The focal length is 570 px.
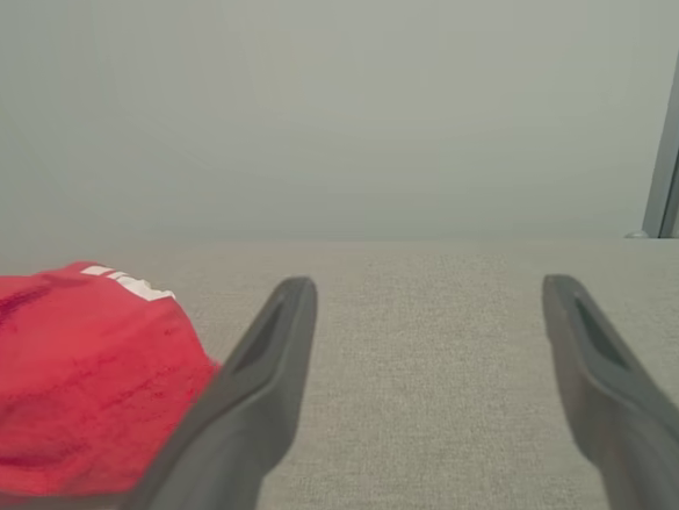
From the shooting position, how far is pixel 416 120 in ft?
2.351

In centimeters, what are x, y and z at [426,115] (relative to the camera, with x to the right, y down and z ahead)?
(11.0, -17.6, 71.2)

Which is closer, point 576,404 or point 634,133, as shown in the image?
point 576,404

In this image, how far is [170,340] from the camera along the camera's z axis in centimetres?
28.3

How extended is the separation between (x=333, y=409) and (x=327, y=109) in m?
0.489

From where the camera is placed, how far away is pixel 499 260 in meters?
0.448

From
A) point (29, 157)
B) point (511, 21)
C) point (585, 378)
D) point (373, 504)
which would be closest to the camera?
point (585, 378)

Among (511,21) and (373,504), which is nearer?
(373,504)

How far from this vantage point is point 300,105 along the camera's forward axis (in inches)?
28.40

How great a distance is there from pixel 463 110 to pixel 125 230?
480 mm

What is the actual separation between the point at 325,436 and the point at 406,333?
0.094 meters

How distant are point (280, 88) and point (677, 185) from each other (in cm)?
55.2

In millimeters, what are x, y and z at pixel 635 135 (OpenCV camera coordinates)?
(387, -158, 696)

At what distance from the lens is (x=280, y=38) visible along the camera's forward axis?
687 millimetres

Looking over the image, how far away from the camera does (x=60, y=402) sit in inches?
10.40

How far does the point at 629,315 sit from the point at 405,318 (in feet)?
0.494

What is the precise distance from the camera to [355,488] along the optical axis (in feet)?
0.861

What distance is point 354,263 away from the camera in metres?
0.464

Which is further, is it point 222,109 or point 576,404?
point 222,109

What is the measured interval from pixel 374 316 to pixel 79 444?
184 mm

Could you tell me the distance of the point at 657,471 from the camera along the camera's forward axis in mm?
61

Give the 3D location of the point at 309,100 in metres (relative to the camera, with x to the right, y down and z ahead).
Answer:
(-0.035, -0.190, 0.719)

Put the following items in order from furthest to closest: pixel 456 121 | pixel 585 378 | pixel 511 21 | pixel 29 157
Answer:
pixel 29 157 > pixel 456 121 > pixel 511 21 > pixel 585 378
